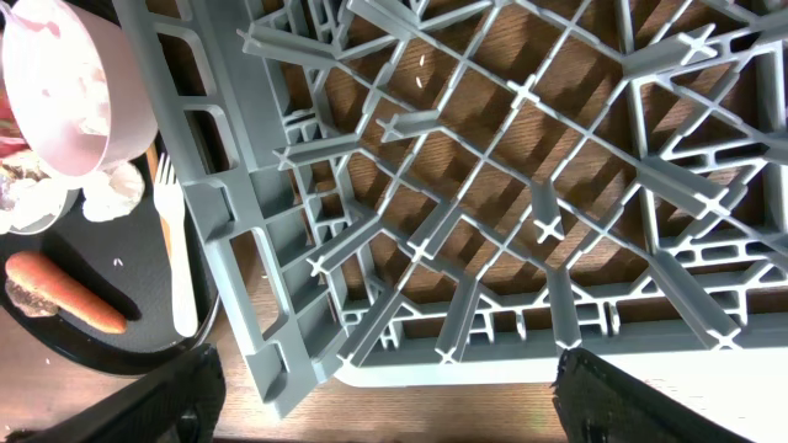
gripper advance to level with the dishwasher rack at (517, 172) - 158 mm
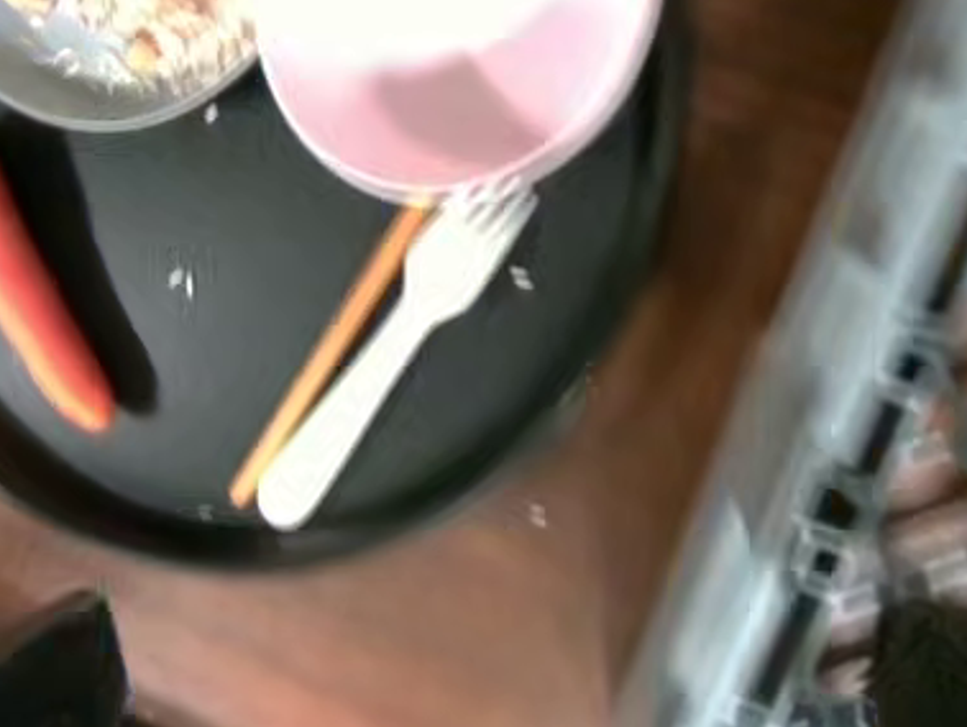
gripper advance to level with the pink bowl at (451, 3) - 197 mm
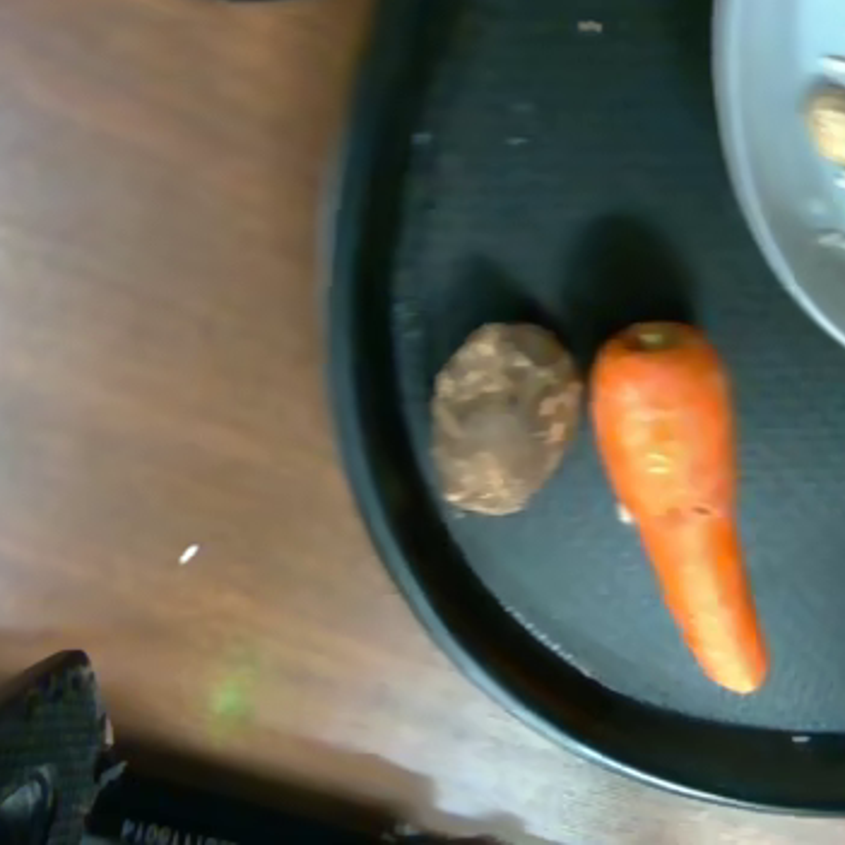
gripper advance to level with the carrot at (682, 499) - 92 mm
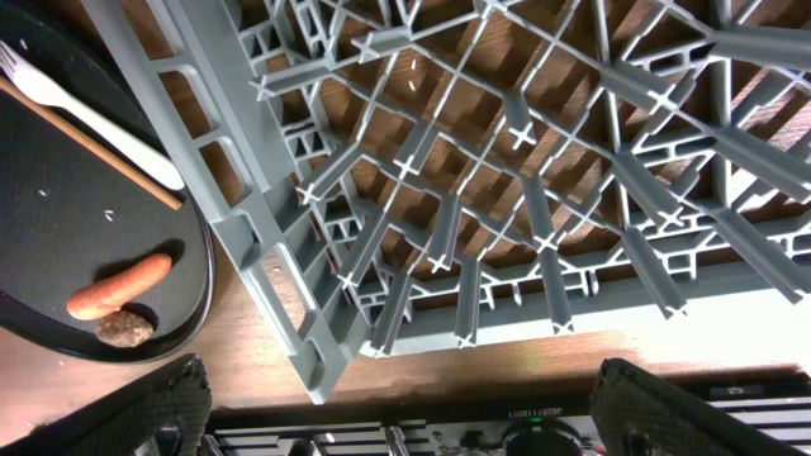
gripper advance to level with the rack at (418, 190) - 202 mm
